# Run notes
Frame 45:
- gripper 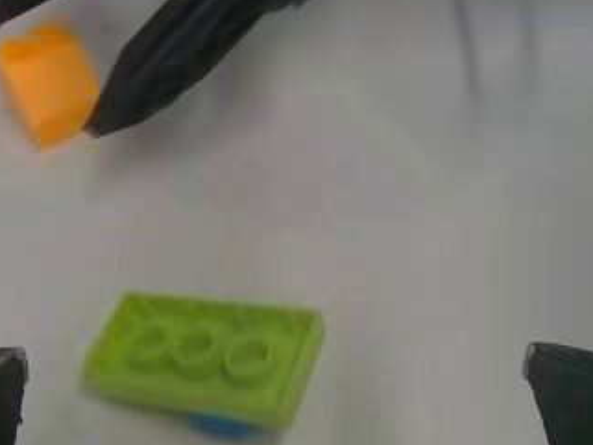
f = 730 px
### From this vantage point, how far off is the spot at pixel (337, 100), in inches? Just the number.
11.4

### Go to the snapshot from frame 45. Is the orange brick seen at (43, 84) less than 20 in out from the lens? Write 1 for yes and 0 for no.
1

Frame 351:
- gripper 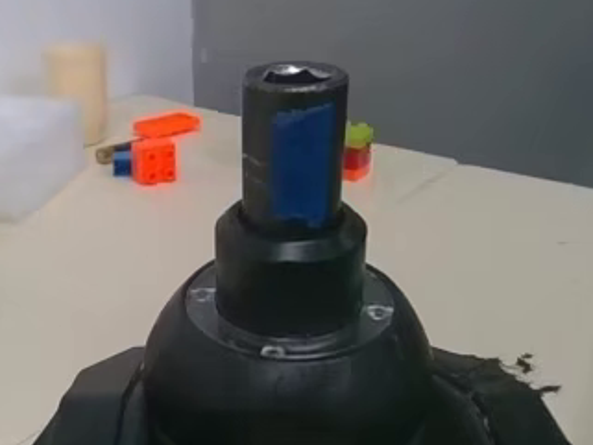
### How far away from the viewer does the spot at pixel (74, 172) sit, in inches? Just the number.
23.8

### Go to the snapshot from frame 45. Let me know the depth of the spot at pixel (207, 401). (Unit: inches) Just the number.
7.0

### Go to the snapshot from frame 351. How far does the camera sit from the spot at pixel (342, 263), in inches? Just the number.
3.0

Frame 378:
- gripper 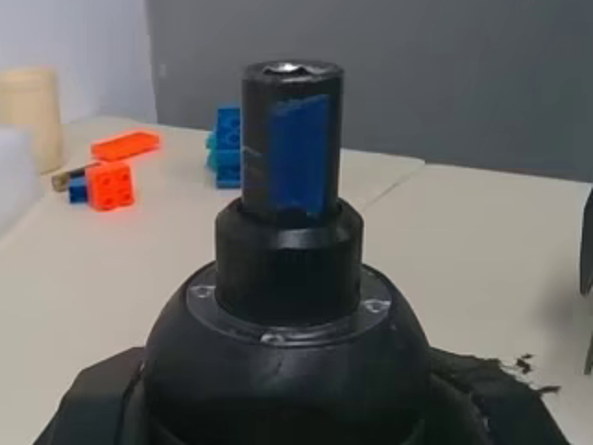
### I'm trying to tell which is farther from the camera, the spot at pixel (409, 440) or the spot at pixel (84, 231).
spot at pixel (84, 231)

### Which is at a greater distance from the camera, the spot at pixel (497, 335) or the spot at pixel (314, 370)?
spot at pixel (497, 335)

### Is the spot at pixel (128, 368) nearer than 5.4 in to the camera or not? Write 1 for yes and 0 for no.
1

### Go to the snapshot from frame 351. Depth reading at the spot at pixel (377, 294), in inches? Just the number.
3.3

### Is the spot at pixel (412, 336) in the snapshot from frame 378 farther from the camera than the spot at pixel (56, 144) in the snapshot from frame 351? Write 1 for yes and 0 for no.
0

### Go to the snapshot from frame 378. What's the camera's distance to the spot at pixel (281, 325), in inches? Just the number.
3.0

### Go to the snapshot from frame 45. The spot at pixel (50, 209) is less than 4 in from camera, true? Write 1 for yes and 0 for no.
0

